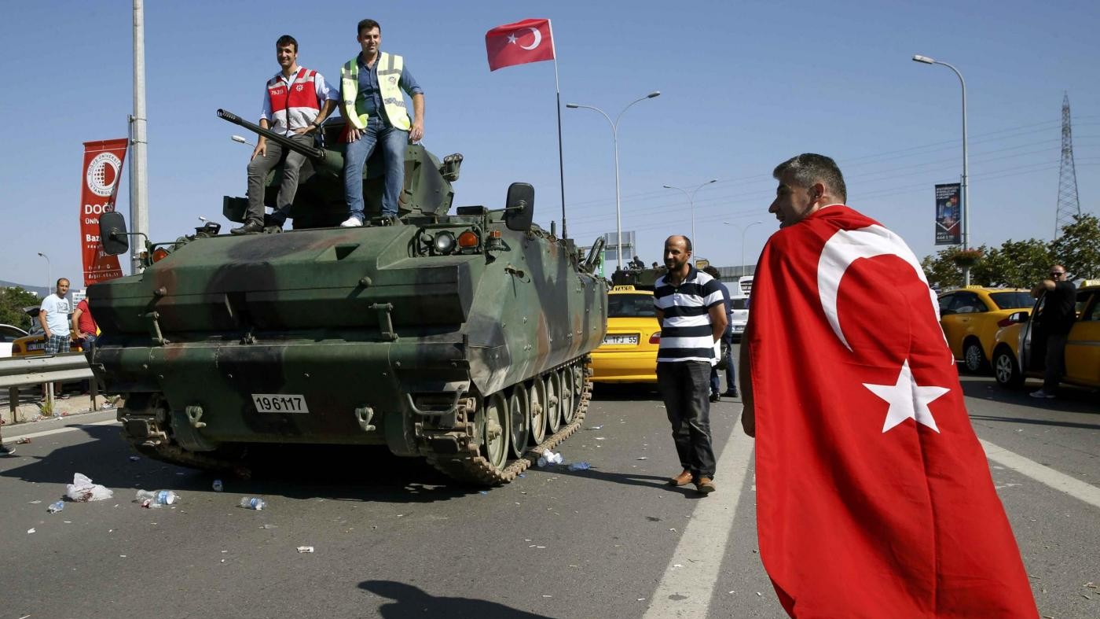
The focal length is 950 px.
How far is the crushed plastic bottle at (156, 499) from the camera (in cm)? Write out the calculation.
Opposite edges: (134, 499), (179, 499)
Real size ~ 30.8 cm
Apparent size = 179 - 134 = 45 px
Depth = focal length * real size / apparent size = 950 * 30.8 / 45 = 650.2 cm
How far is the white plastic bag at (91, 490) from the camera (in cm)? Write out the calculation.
Opposite edges: (73, 475), (112, 497)
Real size ~ 31.2 cm
Apparent size = sqrt((112 - 73)**2 + (497 - 475)**2) = 45 px
Depth = focal length * real size / apparent size = 950 * 31.2 / 45 = 658.7 cm
